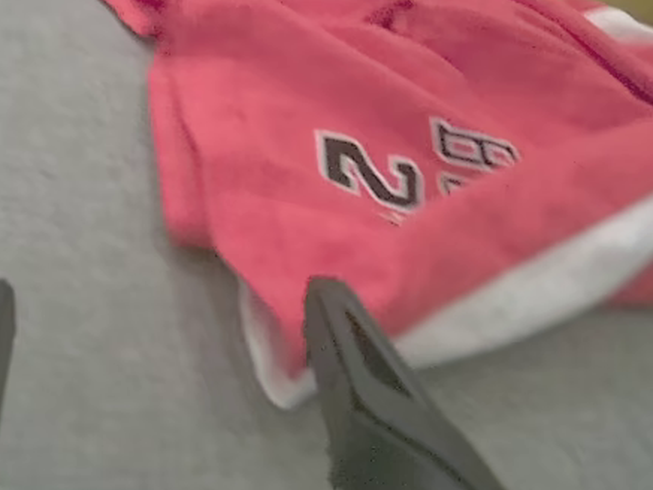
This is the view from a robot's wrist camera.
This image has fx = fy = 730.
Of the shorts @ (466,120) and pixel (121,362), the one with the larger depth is the shorts @ (466,120).
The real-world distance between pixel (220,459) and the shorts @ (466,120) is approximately 13 cm.
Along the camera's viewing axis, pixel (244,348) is 15 cm out.
